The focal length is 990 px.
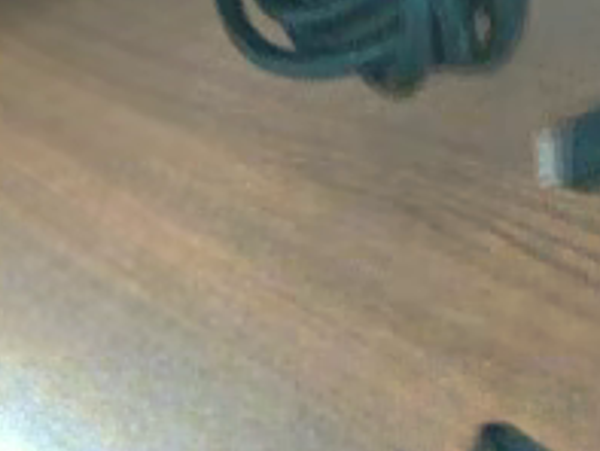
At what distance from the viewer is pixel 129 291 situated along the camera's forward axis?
0.541 meters

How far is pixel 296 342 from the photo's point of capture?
1.582 ft

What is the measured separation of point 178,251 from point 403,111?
14.3 cm

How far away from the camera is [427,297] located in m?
0.466

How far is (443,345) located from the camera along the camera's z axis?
45.1 centimetres

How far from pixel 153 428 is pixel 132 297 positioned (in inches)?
3.09

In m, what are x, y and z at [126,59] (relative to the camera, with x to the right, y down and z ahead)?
(-0.116, -0.110, 0.643)

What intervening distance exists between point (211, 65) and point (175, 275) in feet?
0.473

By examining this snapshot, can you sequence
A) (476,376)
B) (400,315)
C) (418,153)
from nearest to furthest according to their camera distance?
(476,376)
(400,315)
(418,153)

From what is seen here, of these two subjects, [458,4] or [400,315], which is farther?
[400,315]

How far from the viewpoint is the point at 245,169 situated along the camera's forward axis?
0.551 m

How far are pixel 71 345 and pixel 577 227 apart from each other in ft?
0.882

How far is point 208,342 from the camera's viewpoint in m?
0.503

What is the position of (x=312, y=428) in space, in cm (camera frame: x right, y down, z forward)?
(0.4, 9.0, 45.8)

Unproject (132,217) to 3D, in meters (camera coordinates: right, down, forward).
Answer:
(-0.098, -0.005, 0.568)

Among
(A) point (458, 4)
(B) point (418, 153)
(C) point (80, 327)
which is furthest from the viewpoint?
(C) point (80, 327)

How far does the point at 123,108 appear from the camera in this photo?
61.9 centimetres

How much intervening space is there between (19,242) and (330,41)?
1.481ft

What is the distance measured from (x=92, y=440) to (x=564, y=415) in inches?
8.99

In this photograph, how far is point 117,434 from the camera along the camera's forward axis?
0.499m

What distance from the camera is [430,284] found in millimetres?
468

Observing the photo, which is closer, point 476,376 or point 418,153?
point 476,376
